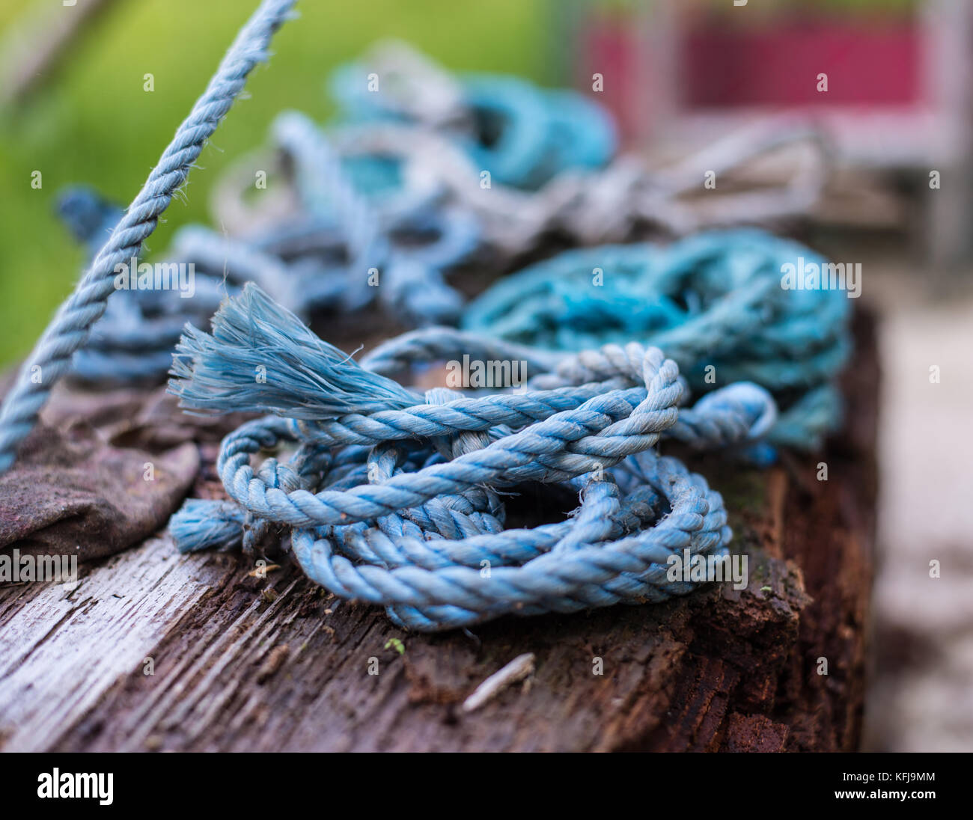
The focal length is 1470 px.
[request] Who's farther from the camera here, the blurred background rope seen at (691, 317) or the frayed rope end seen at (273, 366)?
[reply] The blurred background rope, by depth.
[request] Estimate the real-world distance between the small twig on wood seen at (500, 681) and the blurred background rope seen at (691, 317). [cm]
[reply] I get 26.9 centimetres.
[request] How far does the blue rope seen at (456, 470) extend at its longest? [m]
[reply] That's around 0.222 metres.
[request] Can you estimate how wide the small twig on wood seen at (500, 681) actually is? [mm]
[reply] Around 7 millimetres across.
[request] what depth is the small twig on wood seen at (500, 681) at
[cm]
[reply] The depth is 54.8 centimetres.
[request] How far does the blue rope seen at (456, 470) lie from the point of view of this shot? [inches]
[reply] Maybe 22.3 inches.
